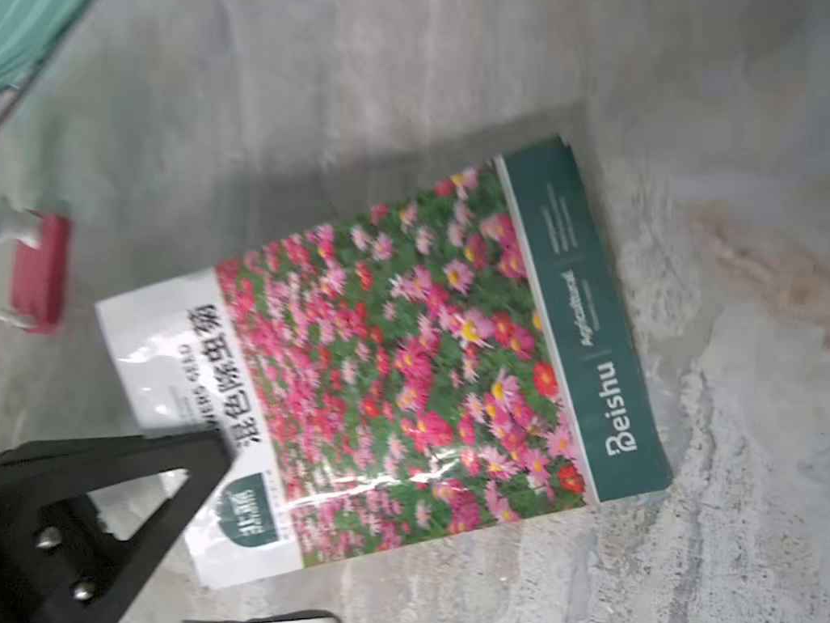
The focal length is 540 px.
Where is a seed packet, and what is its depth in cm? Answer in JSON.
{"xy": [407, 359], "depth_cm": 18.6}
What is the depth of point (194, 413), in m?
0.203
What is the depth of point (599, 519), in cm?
18.0
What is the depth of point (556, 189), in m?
0.171
